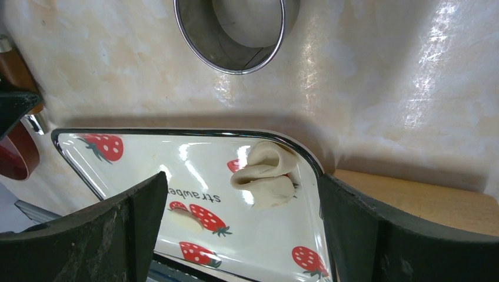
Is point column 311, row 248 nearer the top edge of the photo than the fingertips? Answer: no
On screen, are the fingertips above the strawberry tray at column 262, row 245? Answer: yes
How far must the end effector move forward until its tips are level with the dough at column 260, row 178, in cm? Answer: 3.6 centimetres
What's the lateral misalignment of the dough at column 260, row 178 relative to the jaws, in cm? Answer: right: 1.4 centimetres
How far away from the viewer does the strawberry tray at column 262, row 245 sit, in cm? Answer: 31.9 centimetres
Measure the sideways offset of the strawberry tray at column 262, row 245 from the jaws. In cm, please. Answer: right: 2.0 centimetres
